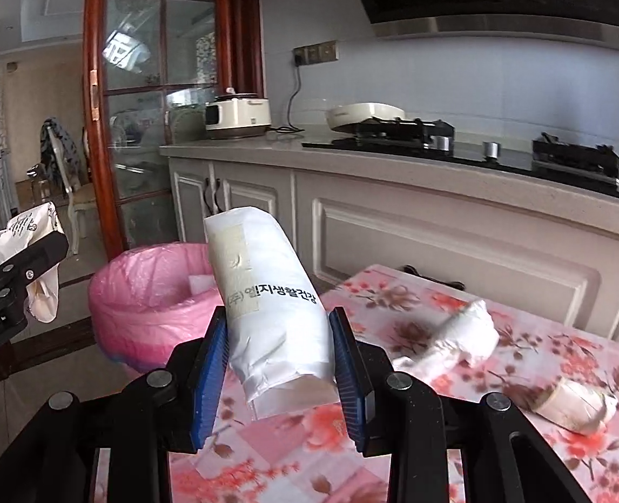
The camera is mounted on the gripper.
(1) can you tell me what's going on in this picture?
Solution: a gripper is holding a white paper item with korean writing on it, with scraps of paper, a pink bin and a stove around it.
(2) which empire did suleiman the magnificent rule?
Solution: he ruled the ottoman empire.
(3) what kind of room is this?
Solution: it looks like a kitchen.
(4) How far is it from the crumpled white tissue wad at (461,338) over to the point at (537,199)? Give it in cm. No need to be exact.
Solution: 24 centimeters
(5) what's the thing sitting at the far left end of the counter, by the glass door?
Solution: a small white kitchen appliance
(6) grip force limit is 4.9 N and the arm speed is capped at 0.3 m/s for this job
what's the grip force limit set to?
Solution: the grip force limit is 4.9 N.
(7) camera to the point at (495,370) distance pls
Give it in cm. No need to be exact.
Solution: 35 centimeters
